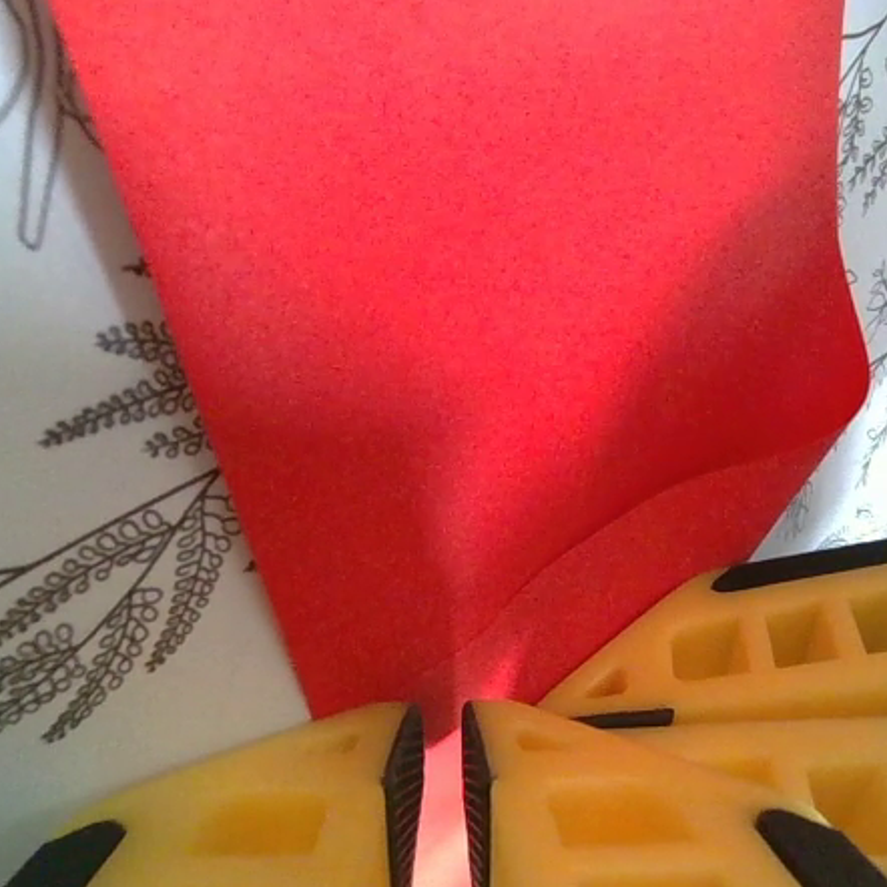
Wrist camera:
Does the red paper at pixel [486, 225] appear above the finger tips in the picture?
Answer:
Yes.
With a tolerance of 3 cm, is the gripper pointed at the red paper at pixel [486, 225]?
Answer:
No.
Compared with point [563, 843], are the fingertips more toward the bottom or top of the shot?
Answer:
Top.
